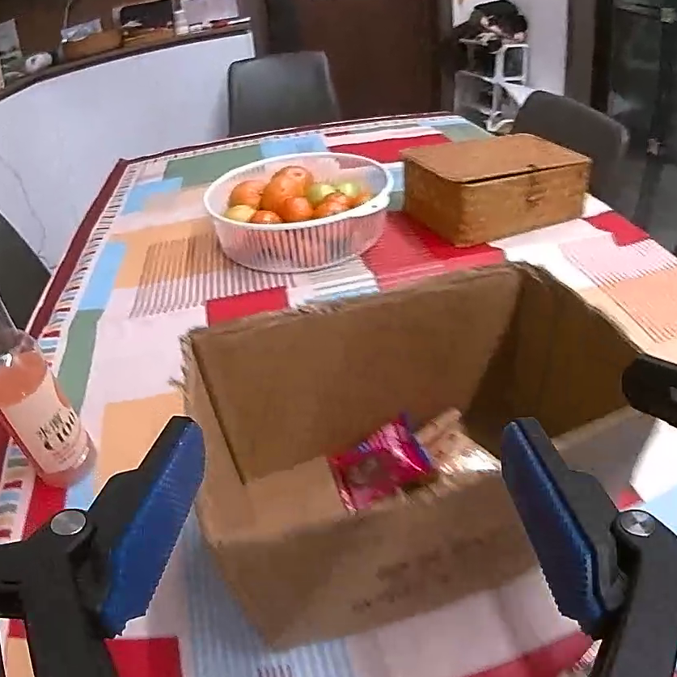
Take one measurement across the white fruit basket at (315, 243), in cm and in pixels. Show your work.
Physical span ≈ 21.8 cm
Edge pixels: (212, 222), (388, 202)
Apparent span = sqrt((388 - 212)^2 + (222 - 202)^2) = 177 px
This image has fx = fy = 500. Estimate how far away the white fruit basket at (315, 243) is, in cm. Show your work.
Depth = focal length * physical span / apparent span = 500 * 21.8 / 177 = 61.6 cm
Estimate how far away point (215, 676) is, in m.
0.234
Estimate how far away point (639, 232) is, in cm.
65.5
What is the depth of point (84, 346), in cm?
50.9
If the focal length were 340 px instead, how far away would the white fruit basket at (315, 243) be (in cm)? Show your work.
Depth = focal length * physical span / apparent span = 340 * 21.8 / 177 = 41.9 cm
